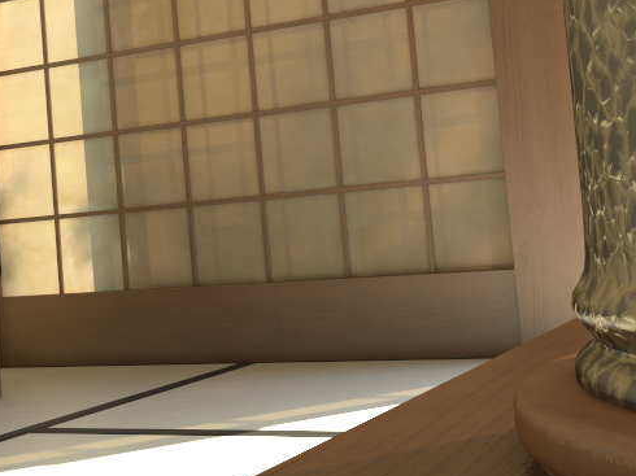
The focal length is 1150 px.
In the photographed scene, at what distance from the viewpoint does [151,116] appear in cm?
357

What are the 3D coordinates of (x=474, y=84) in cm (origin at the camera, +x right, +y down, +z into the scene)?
(42, -42, 312)

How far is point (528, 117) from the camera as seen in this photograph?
2.97 meters

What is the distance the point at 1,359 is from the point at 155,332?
0.61 meters

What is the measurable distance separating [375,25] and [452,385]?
9.77ft

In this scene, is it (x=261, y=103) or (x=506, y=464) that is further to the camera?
(x=261, y=103)

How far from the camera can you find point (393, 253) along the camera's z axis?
3253 millimetres

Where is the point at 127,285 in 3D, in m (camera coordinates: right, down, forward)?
(-0.60, 0.15, 3.63)

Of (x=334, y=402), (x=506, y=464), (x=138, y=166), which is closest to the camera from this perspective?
(x=506, y=464)

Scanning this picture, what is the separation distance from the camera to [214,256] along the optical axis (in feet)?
11.5

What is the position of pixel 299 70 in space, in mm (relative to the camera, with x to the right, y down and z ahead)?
(-55, -490, 3347)

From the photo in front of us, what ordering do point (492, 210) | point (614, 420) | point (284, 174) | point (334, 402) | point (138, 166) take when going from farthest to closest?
point (138, 166)
point (284, 174)
point (492, 210)
point (334, 402)
point (614, 420)

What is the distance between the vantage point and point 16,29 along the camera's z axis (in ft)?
12.4

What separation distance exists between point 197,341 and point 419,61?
1069 mm

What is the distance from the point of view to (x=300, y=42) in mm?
3342

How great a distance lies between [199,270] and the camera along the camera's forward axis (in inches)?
139

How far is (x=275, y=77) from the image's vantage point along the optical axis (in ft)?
11.1

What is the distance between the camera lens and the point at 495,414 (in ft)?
0.94

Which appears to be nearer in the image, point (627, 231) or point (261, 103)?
point (627, 231)

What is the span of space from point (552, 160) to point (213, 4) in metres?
1.16

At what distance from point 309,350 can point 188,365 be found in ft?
1.18

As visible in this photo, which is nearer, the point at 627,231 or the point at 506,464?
the point at 627,231

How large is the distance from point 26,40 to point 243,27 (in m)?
0.83
